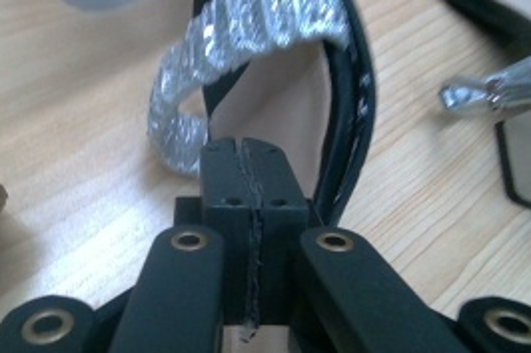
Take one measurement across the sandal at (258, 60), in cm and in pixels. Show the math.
Physical size ≈ 6.0 cm
Endpoints: (185, 36), (374, 100)
Apparent size = √((374 - 185)² + (100 - 36)²) = 200 px
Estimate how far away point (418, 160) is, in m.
0.225
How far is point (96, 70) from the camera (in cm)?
21.6
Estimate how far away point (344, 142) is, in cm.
11.9
